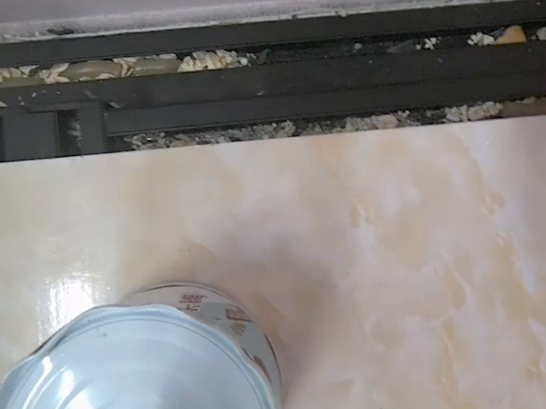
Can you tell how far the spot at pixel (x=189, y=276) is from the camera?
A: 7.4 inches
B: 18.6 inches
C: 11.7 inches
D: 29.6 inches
A: 7.4 inches
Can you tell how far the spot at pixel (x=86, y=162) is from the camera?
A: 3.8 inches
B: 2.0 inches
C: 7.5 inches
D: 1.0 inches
C: 7.5 inches
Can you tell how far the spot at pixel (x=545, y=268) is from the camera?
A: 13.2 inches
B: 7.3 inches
B: 7.3 inches
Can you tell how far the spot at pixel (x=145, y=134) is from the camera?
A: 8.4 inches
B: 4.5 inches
A: 8.4 inches
